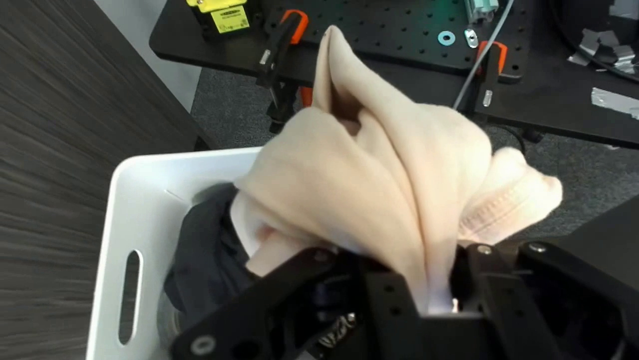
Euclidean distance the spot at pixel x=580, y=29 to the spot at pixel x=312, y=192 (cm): 45.8
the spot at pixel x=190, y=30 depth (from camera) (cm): 47.1
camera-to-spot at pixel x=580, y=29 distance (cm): 41.9
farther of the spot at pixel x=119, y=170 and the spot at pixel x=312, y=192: spot at pixel x=119, y=170
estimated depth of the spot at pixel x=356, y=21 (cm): 44.0
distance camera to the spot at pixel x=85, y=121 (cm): 65.7
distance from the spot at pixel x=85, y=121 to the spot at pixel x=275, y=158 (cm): 67.3
